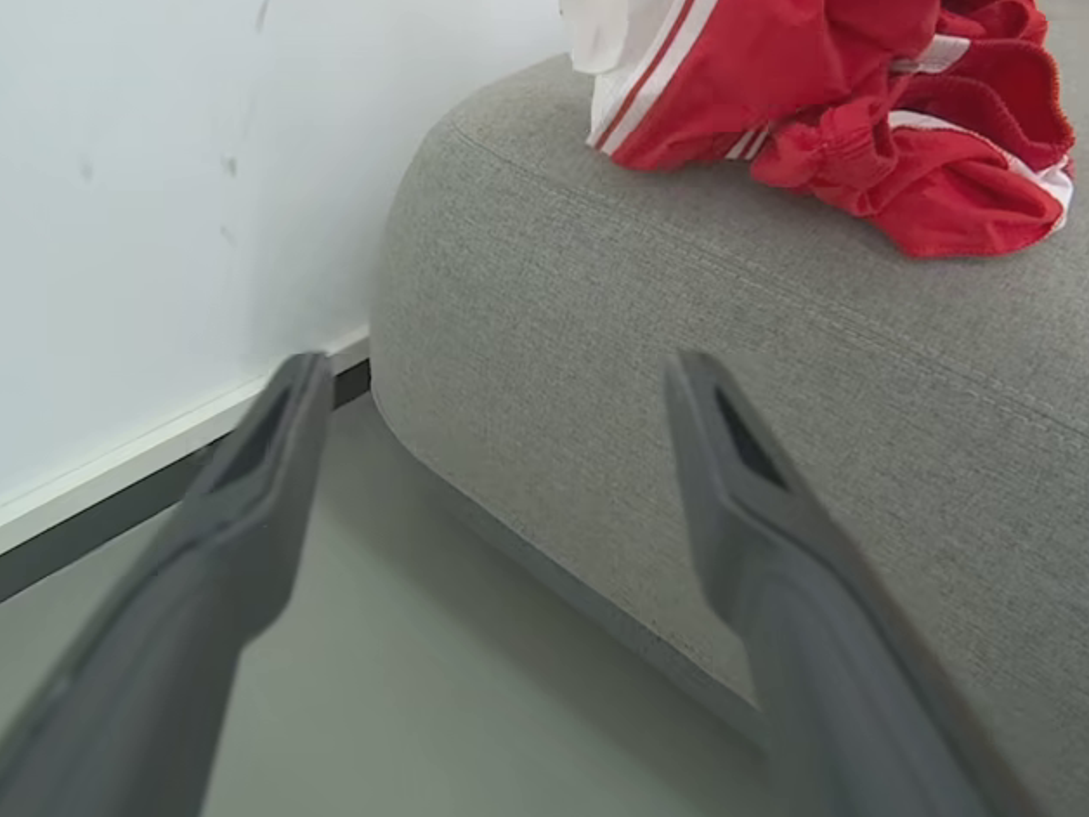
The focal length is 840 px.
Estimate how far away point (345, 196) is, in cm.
62.9
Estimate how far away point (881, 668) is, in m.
0.074
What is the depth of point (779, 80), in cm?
35.5
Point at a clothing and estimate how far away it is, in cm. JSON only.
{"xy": [803, 23], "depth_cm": 33.5}
